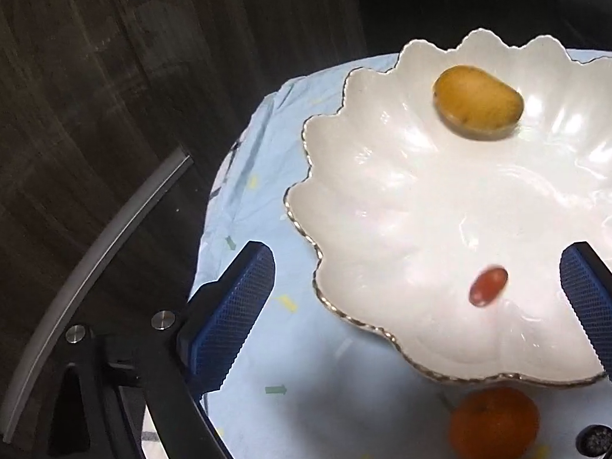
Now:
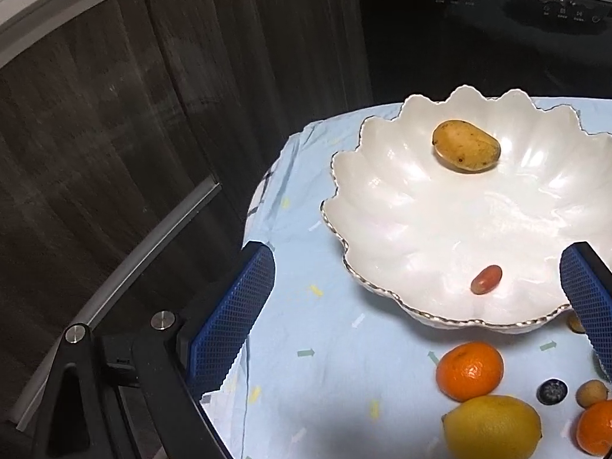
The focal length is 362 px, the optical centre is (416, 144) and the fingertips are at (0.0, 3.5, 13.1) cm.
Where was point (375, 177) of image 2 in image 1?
[363, 148]
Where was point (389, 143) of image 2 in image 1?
[383, 102]
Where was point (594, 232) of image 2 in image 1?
out of view
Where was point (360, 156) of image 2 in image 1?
[343, 121]
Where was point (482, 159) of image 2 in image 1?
[494, 119]
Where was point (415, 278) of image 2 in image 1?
[414, 294]
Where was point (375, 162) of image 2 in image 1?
[364, 128]
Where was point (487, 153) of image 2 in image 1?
[501, 111]
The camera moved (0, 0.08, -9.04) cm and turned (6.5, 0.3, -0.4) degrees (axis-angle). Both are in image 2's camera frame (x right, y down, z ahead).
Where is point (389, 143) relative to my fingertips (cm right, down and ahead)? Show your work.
In image 1: (383, 102)
Lens distortion: small
With the camera's turn undone = (383, 102) rotated by (-6.5, -0.3, 0.4) degrees = (381, 143)
Shift in x = 381 - 389 = -8 px, too small to triangulate
Estimated depth ~ 38.0 cm
Right of the camera = (x - centre x) * depth / focal length = (389 - 416) * 38.0 / 362 = -2.8 cm
Down from the camera = (y - centre y) * depth / focal length = (143 - 144) * 38.0 / 362 = -0.1 cm
From the fingertips = (right, down, depth) - fingertips = (-2.8, -0.1, 38.0) - (0.0, 3.5, 13.1) = (-2.8, -3.6, 24.9) cm
Would the fingertips close on that exact spot? no
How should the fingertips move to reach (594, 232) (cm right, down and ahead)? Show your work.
In image 1: out of view, so can't triangulate
Estimated depth ~ 29.8 cm
Right of the camera ~ 16.4 cm
Down from the camera ~ 8.2 cm
From the fingertips = (right, down, depth) - fingertips = (16.4, 8.2, 29.8) - (0.0, 3.5, 13.1) = (16.4, 4.7, 16.7) cm
Would the fingertips close on that exact spot? no
